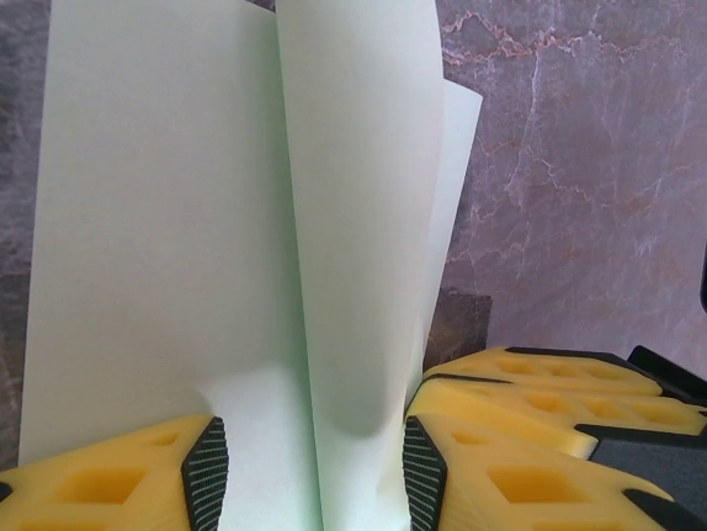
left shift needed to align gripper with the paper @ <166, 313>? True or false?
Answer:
True
